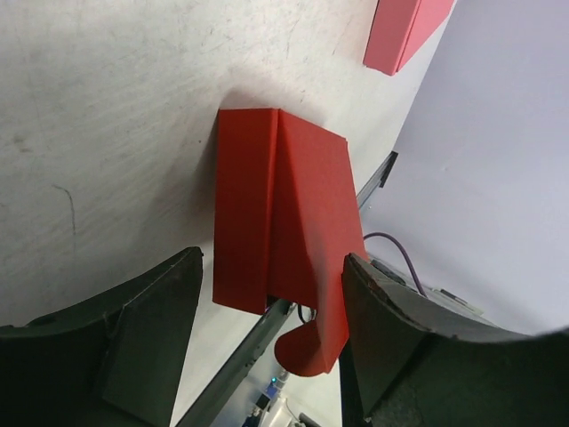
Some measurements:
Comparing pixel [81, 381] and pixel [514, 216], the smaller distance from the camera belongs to pixel [81, 381].
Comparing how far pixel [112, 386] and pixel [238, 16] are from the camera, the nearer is pixel [112, 386].
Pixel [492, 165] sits 63.7 cm from the camera.
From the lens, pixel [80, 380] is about 6.3 cm away.
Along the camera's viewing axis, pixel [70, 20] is 7.6 cm out.
